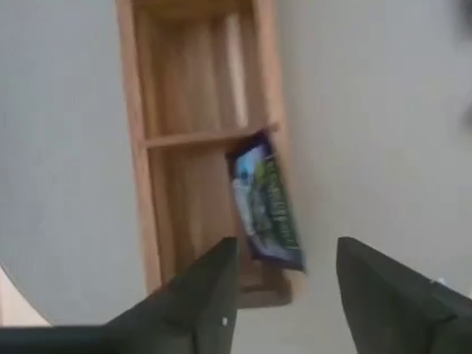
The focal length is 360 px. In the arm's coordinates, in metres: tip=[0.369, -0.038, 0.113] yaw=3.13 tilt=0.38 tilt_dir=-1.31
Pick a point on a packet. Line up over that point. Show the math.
Packet: at (258, 188)
Where the gripper would land: (293, 232)
Gap right in the picture ≈ -0.017 m
Gap up in the picture ≈ 0.019 m
Picture right, in the arm's axes = (cos(yaw), sin(yaw)) = (cos(3.13), sin(3.13)) = (-1.000, 0.012)
Picture up, in the arm's axes = (-sin(yaw), cos(yaw)) = (-0.012, -1.000)
Move = gap right · picture right + gap up · picture up = -0.017 · (-1.000, 0.012) + 0.019 · (-0.012, -1.000) = (0.017, -0.019) m
Target = tip + move = (0.369, -0.038) + (0.017, -0.019) = (0.386, -0.057) m
Distance to move = √(0.017² + (-0.019)²) = 0.025 m
Lined up to begin with (within 0.02 m)? 0.025 ≥ 0.02, so no
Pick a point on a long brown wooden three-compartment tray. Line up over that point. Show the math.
Long brown wooden three-compartment tray: at (199, 38)
Where the gripper would land: (293, 232)
Gap right in the picture ≈ -0.058 m
Gap up in the picture ≈ 0.111 m
Picture right, in the arm's axes = (cos(yaw), sin(yaw)) = (cos(3.13), sin(3.13)) = (-1.000, 0.012)
Picture up, in the arm's axes = (-sin(yaw), cos(yaw)) = (-0.012, -1.000)
Move = gap right · picture right + gap up · picture up = -0.058 · (-1.000, 0.012) + 0.111 · (-0.012, -1.000) = (0.057, -0.112) m
Target = tip + move = (0.369, -0.038) + (0.057, -0.112) = (0.426, -0.150) m
Distance to move = √(0.057² + (-0.112)²) = 0.126 m
Lined up to begin with (within 0.02 m)? 0.126 ≥ 0.02, so no
